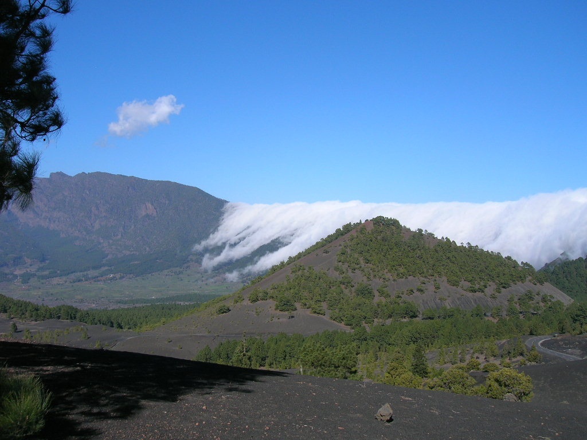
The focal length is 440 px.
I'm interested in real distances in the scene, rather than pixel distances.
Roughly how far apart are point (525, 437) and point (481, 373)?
36285 mm

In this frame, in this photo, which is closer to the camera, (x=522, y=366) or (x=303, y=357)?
(x=303, y=357)

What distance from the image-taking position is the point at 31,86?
9.84 meters

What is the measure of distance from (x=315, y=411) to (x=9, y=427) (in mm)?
5294

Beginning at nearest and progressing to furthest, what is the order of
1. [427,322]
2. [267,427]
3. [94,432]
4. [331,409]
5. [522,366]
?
[94,432] < [267,427] < [331,409] < [522,366] < [427,322]

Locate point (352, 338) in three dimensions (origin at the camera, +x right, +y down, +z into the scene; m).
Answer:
(9.78, 19.52, 72.81)

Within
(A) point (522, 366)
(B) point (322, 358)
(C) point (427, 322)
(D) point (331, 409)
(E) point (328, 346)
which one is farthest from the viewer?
(C) point (427, 322)

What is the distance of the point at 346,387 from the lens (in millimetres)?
12023

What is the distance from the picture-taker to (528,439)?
8.80 m

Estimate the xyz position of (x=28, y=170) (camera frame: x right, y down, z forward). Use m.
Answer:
(-5.49, -1.03, 9.14)

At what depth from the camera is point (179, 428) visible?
6422 millimetres

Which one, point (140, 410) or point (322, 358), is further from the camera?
point (322, 358)

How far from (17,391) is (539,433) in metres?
9.84

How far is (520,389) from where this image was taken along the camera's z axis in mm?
24531

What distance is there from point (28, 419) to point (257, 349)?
55345 millimetres

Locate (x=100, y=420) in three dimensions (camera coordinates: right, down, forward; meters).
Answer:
(-2.76, 2.86, 6.30)

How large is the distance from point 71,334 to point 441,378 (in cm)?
6343

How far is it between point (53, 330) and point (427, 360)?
60.3m

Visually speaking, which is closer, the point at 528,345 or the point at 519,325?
the point at 528,345

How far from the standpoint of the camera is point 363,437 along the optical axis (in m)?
7.43

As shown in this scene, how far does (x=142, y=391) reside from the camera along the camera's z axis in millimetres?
7926

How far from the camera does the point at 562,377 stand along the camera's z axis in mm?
34562

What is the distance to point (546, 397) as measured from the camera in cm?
3145
